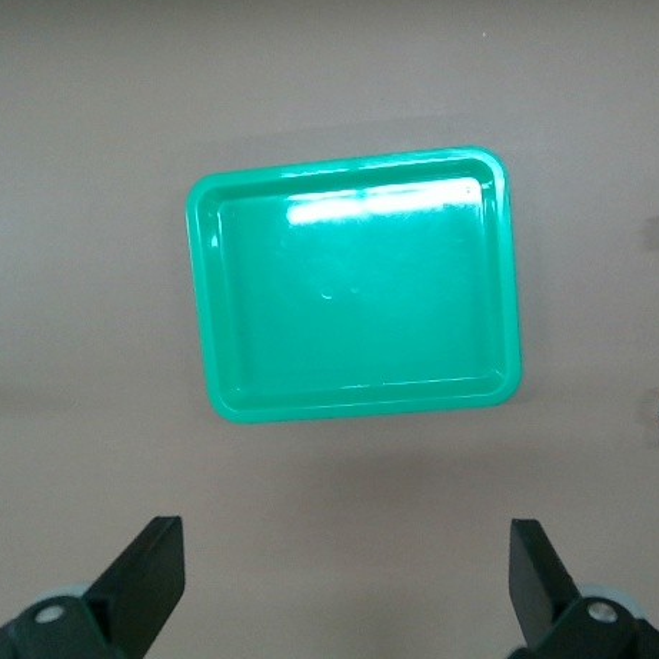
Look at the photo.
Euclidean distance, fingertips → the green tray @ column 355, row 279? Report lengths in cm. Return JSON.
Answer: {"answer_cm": 44.6}
